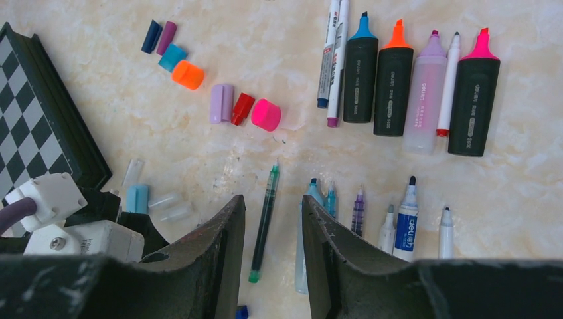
### left or right of the gripper, the blue pen cap at (174, 54)?
left

### What's the camera's distance to the blue pen cap at (174, 54)? In inches, please. Just the number.
13.3

